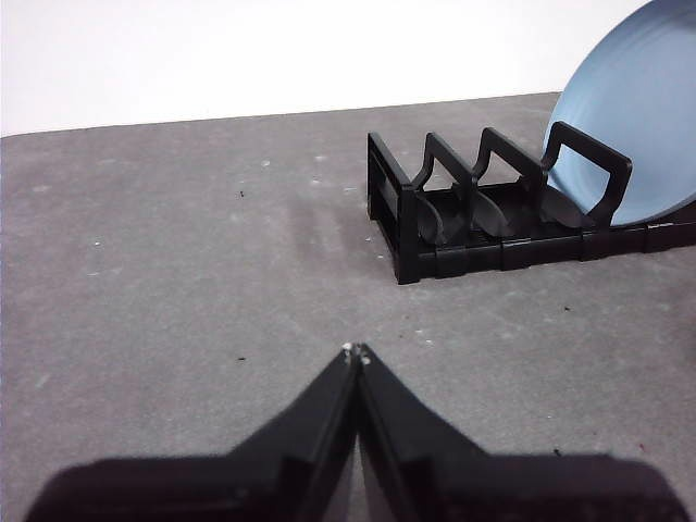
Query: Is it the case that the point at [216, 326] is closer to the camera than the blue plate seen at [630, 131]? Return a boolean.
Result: true
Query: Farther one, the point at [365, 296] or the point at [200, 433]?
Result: the point at [365, 296]
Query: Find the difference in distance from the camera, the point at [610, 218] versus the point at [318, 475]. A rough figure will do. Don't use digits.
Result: twelve inches
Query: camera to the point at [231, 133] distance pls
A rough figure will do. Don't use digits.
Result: twenty-seven inches
